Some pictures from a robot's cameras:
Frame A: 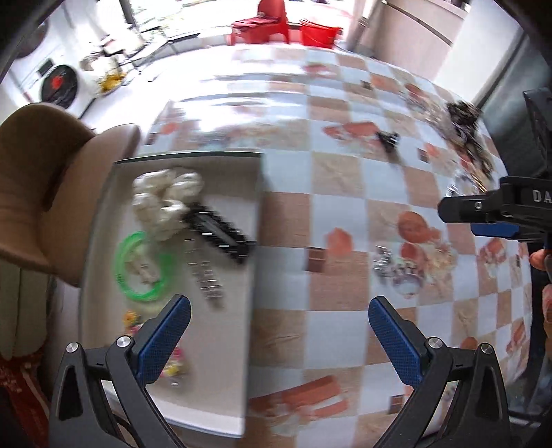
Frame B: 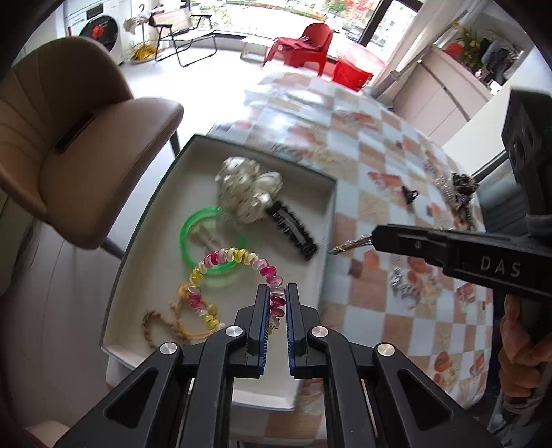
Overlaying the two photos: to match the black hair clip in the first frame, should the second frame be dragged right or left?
Left

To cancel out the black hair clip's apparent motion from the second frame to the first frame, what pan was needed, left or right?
Left

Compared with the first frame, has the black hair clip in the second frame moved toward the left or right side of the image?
Right

